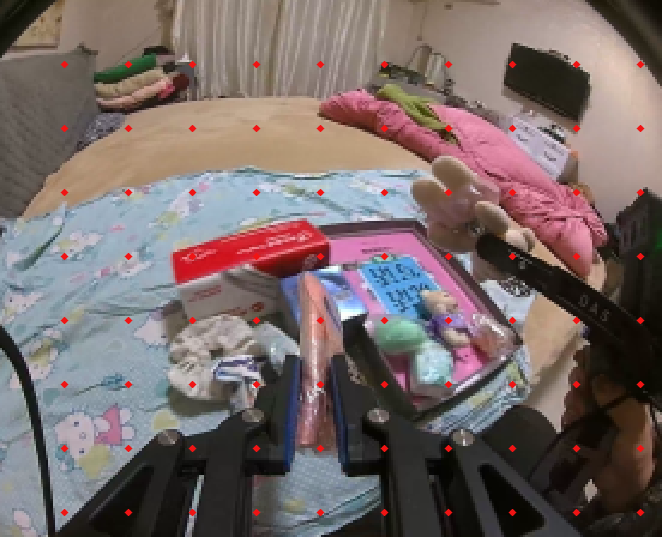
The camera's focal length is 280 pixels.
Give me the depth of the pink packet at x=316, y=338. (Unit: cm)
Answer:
12.4
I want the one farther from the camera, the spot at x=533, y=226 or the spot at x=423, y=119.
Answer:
spot at x=423, y=119
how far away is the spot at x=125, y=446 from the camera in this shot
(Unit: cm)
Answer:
16.8
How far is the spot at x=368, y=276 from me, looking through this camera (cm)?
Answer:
40.6
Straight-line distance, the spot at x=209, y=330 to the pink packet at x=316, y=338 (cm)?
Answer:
19.3
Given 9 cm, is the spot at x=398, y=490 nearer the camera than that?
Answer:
Yes
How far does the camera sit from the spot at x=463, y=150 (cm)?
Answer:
94.0
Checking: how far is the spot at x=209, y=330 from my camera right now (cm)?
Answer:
26.9
